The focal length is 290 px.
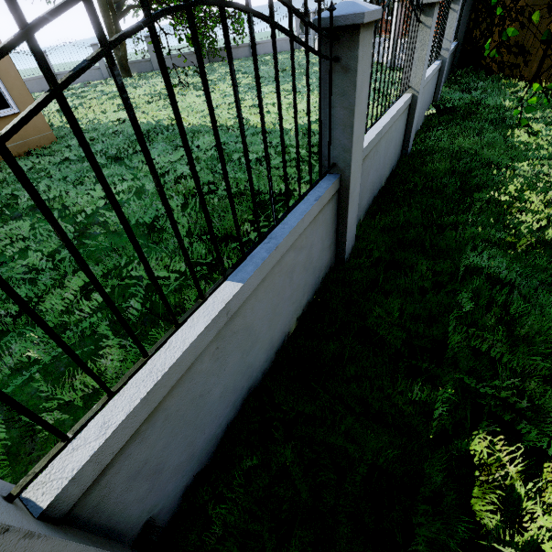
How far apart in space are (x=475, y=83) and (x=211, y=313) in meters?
11.2

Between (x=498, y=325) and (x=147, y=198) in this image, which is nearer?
(x=498, y=325)

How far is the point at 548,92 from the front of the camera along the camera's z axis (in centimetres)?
765

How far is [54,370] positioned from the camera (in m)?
3.11

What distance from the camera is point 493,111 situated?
25.0 feet

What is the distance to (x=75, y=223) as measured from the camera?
5200mm

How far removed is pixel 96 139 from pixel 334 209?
29.4ft

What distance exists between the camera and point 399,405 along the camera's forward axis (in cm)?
249

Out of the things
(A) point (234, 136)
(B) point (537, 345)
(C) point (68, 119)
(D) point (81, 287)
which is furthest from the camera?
(A) point (234, 136)

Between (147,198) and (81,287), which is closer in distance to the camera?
(81,287)

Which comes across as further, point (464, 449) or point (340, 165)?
point (340, 165)

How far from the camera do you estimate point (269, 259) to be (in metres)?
2.25

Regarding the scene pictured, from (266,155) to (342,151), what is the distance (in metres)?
1.36

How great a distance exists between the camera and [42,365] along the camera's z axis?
3.17 metres

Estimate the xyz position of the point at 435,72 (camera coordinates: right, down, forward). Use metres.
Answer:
(3.89, -4.98, 7.13)

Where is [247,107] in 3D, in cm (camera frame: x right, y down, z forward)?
(-101, -595, 1022)

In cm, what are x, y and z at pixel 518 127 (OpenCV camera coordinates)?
(555, -340, 673)

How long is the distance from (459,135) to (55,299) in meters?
8.14

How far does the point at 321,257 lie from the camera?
3405 millimetres

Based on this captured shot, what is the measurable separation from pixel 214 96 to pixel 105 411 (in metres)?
13.8

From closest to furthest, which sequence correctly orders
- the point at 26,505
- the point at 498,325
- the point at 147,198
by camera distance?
the point at 26,505 → the point at 498,325 → the point at 147,198

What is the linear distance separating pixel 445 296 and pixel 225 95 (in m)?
13.0

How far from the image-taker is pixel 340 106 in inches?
108
